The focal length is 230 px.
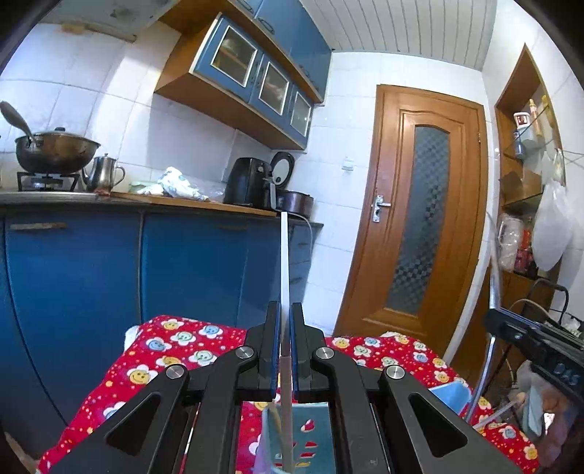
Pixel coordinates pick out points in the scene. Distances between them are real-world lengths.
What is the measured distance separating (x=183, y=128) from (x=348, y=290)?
56.41 inches

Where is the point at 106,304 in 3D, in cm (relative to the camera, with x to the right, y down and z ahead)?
(-45.4, 13.7, 41.9)

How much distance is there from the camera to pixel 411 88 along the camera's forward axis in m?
1.160

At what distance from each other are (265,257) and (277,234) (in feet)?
0.443

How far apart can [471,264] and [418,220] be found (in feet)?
1.575

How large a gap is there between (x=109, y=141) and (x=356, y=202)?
1.480m

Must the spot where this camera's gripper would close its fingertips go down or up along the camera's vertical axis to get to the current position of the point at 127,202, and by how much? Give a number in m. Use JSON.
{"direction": "up", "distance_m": 0.143}

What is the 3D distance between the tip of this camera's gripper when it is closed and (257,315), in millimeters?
1051

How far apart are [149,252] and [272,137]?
3.909ft

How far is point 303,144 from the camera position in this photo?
1.539 meters

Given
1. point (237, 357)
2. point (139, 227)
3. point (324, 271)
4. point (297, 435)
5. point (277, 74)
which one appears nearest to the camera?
point (237, 357)

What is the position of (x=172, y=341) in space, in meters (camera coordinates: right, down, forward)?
(-0.182, 0.146, 0.305)

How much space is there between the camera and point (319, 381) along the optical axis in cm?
6.7

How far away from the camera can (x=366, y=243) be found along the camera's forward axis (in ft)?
4.664

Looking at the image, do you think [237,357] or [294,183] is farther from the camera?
[294,183]

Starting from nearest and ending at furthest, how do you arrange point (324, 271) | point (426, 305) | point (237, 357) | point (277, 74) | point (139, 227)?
point (237, 357), point (139, 227), point (277, 74), point (426, 305), point (324, 271)

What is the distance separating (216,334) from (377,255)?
1.260 metres

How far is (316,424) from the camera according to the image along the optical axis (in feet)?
0.421

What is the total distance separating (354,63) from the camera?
133.9cm

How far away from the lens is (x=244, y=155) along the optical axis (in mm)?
1446

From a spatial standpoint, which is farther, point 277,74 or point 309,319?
point 309,319

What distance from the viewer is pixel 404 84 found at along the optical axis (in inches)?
46.72

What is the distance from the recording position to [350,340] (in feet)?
1.377

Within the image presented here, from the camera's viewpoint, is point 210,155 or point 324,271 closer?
point 210,155

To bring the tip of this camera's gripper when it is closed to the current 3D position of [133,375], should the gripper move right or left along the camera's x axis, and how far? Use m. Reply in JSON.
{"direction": "left", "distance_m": 0.192}

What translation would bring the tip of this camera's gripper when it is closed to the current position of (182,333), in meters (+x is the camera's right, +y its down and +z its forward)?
(-0.178, 0.107, 0.205)

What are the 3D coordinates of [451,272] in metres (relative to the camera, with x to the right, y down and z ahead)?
(1.069, 0.146, 1.176)
